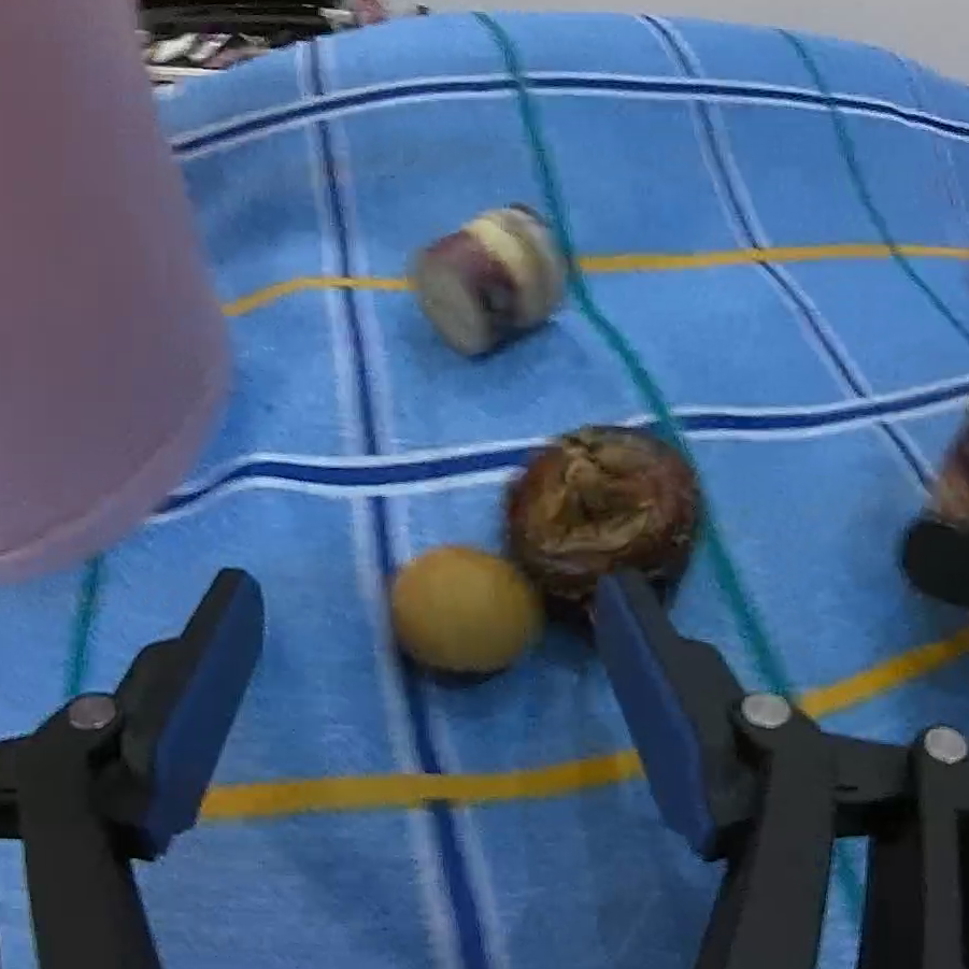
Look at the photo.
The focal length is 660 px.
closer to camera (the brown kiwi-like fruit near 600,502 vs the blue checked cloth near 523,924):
the blue checked cloth
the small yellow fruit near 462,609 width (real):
3.0 cm
